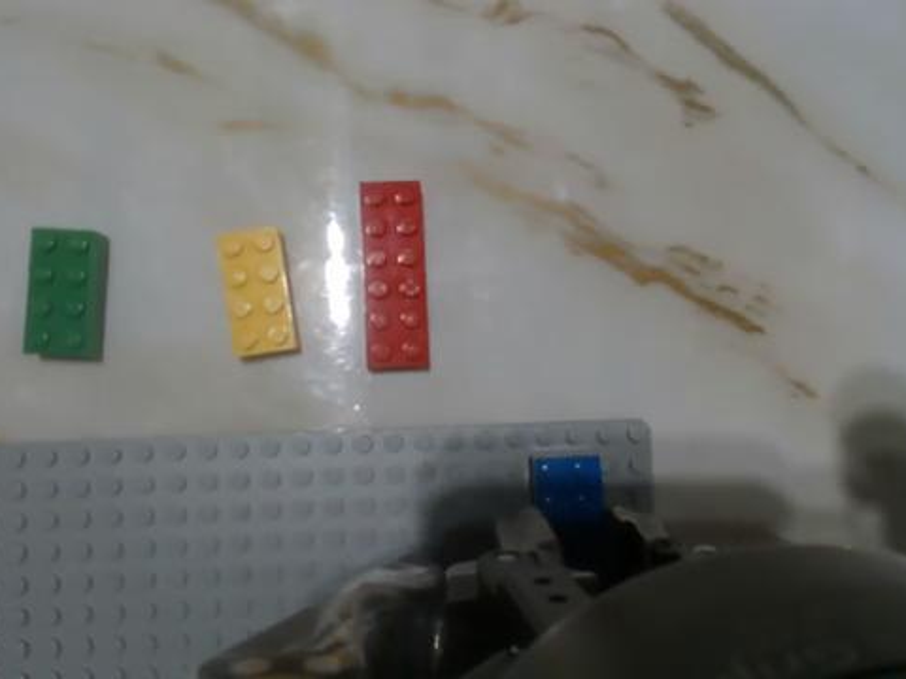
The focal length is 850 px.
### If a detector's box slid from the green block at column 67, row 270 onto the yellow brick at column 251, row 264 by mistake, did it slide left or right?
right

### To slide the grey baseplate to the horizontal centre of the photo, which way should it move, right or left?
right

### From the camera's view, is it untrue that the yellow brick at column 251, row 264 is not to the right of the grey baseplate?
yes

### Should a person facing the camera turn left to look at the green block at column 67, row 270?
no

